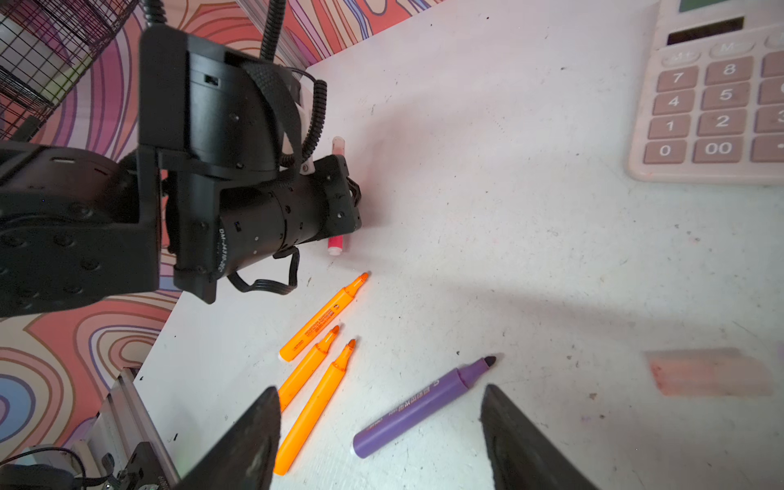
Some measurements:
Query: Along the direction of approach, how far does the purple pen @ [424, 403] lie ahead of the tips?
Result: Approximately 5.9 centimeters.
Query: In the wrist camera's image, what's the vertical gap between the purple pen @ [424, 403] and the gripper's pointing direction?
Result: 8.8 centimeters down relative to the gripper axis.
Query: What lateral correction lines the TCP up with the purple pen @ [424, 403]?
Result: 3.5 centimeters right, approximately.
